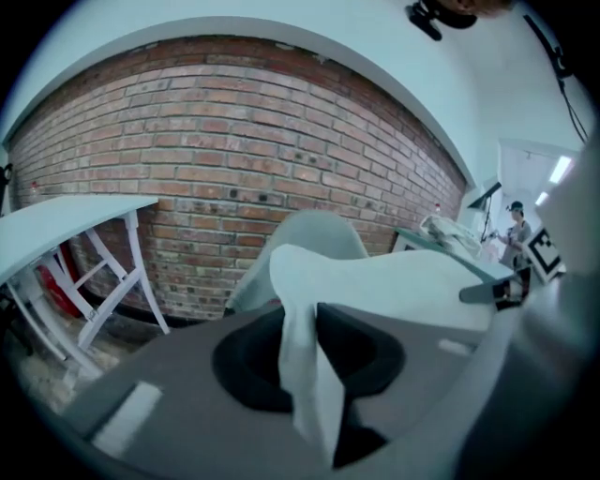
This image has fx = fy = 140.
**How far away does the surface at column 274, row 211 sit from the point where this was shot?
(A) 1.051 metres
(B) 0.149 metres
(C) 0.548 metres
(D) 0.285 metres**
(C)

**Is the brick wall @ column 233, row 141 further away from the camera than the surface at column 229, row 271?
(A) Yes
(B) No**
(B)

**Depth estimate for the surface at column 293, row 234, please.
(A) 0.402 metres
(B) 0.235 metres**
(A)

